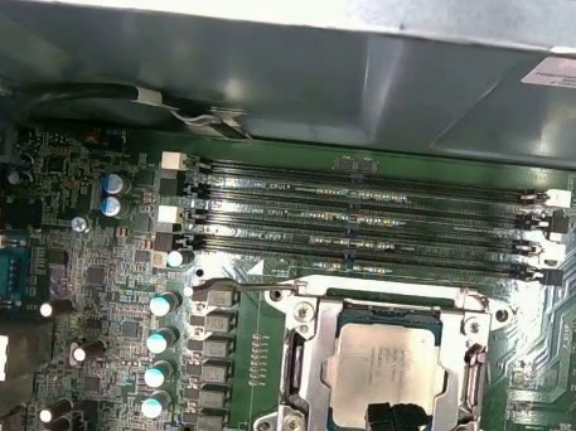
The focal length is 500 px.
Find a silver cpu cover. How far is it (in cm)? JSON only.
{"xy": [366, 342], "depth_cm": 20.0}
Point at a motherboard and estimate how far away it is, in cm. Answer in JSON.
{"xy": [236, 293], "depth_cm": 20.4}
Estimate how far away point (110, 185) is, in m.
0.195
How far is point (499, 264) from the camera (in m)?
0.207
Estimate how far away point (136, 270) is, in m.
0.205
